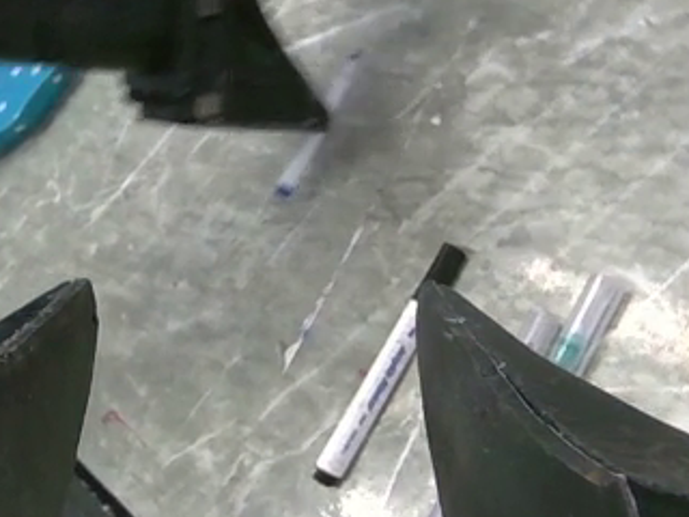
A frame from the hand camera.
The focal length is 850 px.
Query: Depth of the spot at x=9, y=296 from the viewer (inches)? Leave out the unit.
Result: 22.4
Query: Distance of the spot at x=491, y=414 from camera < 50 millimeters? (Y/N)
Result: N
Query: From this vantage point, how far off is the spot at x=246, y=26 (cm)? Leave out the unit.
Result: 39.3
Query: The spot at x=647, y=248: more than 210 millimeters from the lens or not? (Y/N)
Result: Y
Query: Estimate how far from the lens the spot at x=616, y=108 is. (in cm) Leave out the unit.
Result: 37.8
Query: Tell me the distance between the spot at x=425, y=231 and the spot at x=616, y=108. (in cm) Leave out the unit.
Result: 10.2
